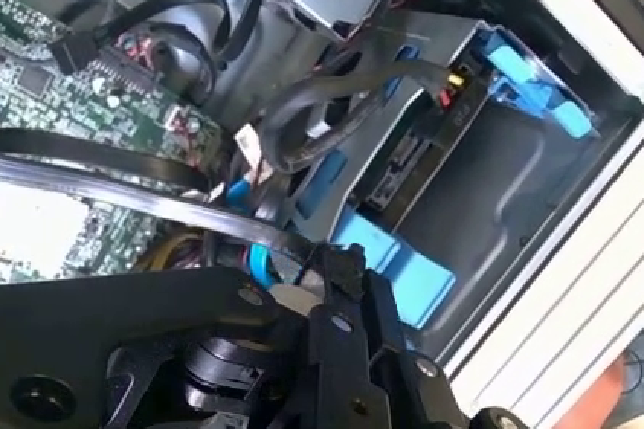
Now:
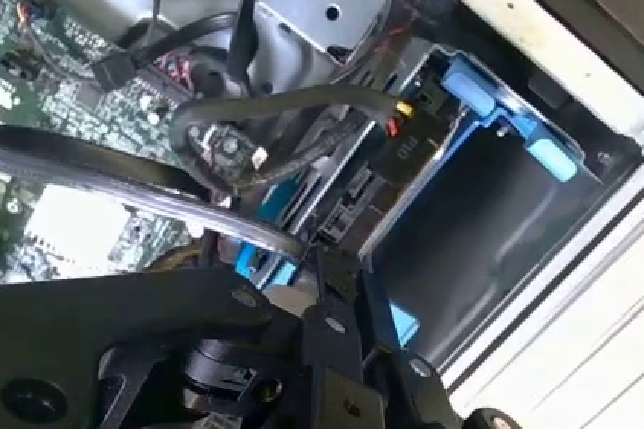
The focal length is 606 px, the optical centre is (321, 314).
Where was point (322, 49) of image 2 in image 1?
[328, 25]
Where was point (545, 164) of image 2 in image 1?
[563, 124]
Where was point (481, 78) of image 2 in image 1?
[514, 50]
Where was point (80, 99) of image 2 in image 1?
[22, 84]
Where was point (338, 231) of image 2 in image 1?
[384, 198]
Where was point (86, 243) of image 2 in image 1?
[39, 246]
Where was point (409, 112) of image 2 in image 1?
[461, 83]
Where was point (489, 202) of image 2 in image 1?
[467, 162]
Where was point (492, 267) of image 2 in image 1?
[495, 220]
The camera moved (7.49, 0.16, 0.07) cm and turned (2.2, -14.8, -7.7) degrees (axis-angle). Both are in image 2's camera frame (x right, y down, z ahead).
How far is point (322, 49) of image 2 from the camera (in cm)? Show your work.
Match in image 1: (328, 25)
Lens distortion: small
With the camera's turn undone = (328, 25) rotated by (-2.2, 14.8, 7.7) degrees = (526, 55)
Parallax in x = 526 − 322 = 204 px
Pixels from centre = 526 − 321 = 205 px
Depth = (focal length × move right − pixels from centre × move ahead) / parallax = (606 × 7.49 − 205 × 0.07) / 204 = (4538.94 − 14.35) / 204 = 4524.59 / 204 = 22.2 cm
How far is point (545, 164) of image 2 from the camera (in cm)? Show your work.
Match in image 1: (563, 124)
Lens distortion: small
With the camera's turn undone = (563, 124) rotated by (-2.2, 14.8, 7.7) degrees = (793, 172)
Parallax in x = 793 − 545 = 248 px
Pixels from centre = 793 − 321 = 472 px
Depth = (focal length × move right − pixels from centre × move ahead) / parallax = (606 × 7.49 − 472 × 0.07) / 248 = (4538.94 − 33.04) / 248 = 4505.9 / 248 = 18.2 cm
